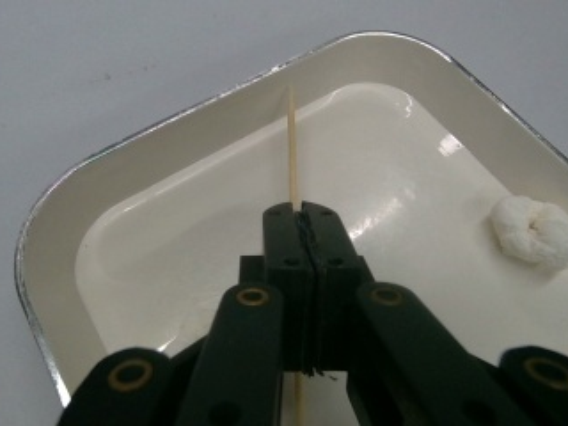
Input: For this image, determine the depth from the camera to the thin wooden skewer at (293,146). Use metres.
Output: The thin wooden skewer at (293,146) sits about 0.135 metres away.
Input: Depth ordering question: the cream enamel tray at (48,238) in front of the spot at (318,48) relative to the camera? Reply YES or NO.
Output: YES
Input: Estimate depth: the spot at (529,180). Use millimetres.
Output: About 130 millimetres.
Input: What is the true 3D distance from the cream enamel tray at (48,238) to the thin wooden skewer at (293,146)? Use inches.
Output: My estimate is 3.2 inches.
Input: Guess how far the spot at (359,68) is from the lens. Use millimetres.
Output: Depth: 145 millimetres.
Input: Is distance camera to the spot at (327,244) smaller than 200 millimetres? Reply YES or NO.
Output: YES
